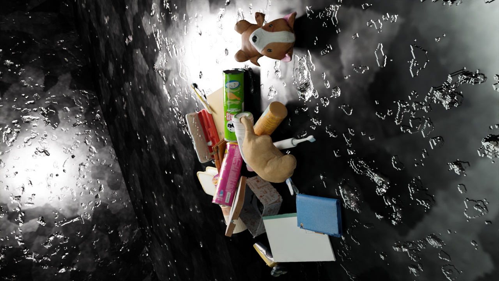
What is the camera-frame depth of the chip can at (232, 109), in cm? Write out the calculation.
Edge pixels: (233, 69), (233, 142)
Real span across the view ≈ 24.0 cm
Span in pixels = 142 − 69 = 73 px
Focal length ≈ 360 px
Depth = focal length × real span ÷ span in pixels = 360 × 24.0 ÷ 73 = 118.4 cm
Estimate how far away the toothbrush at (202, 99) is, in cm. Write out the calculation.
Edge pixels: (192, 83), (212, 113)
Real span across the view ≈ 14.1 cm
Span in pixels = √((212 − 192)² + (113 − 83)²) = 36 px
Depth = focal length × real span ÷ span in pixels = 360 × 14.1 ÷ 36 = 141.0 cm
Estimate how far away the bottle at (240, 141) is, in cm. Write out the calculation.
Edge pixels: (248, 111), (248, 170)
Real span across the view ≈ 19.1 cm
Span in pixels = 170 − 111 = 59 px
Depth = focal length × real span ÷ span in pixels = 360 × 19.1 ÷ 59 = 116.5 cm
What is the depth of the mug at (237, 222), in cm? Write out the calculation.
Edge pixels: (221, 205), (239, 232)
Real span across the view ≈ 12.5 cm
Span in pixels = √((239 − 221)² + (232 − 205)²) = 32 px
Depth = focal length × real span ÷ span in pixels = 360 × 12.5 ÷ 32 = 140.6 cm
